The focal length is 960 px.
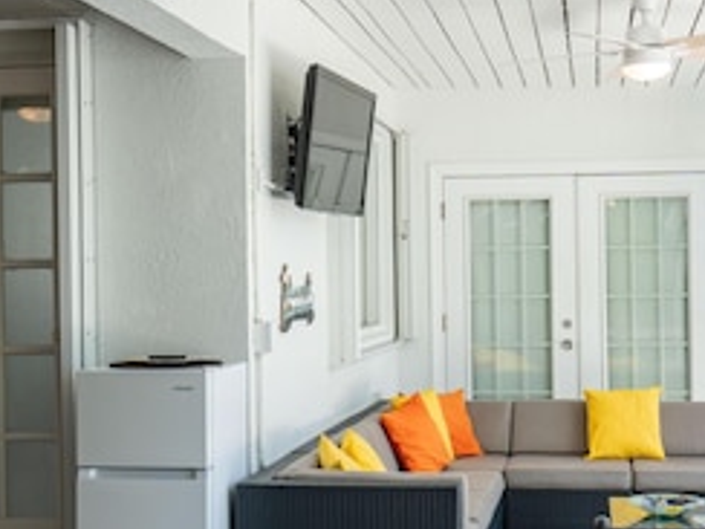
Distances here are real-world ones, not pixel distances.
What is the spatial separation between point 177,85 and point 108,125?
1.03 ft

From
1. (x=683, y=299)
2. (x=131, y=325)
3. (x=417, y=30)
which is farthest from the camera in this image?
(x=683, y=299)

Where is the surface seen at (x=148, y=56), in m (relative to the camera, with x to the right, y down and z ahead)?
(-0.77, -0.81, 3.90)

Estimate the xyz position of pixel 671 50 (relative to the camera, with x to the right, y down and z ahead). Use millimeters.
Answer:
(1481, -989, 4288)

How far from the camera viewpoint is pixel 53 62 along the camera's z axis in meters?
4.08

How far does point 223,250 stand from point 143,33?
845 mm

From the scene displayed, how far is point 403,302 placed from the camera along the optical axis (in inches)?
265

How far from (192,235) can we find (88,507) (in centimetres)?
106

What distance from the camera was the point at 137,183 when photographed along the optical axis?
3.88m

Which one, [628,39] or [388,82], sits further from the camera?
[388,82]

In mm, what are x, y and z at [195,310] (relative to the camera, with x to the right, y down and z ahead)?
(-588, 180, 3805)

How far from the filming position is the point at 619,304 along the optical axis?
21.5ft

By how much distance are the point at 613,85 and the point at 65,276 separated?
13.6ft

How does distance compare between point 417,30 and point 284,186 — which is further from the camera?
point 417,30

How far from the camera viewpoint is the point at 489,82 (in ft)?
21.3

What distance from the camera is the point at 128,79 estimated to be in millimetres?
3909

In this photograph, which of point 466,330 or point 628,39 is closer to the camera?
point 628,39

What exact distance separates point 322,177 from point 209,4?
107cm

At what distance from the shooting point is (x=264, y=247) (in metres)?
3.99

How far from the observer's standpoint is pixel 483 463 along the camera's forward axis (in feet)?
17.4

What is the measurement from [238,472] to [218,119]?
1355 mm

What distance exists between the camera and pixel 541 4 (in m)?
4.47

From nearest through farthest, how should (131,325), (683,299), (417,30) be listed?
(131,325), (417,30), (683,299)
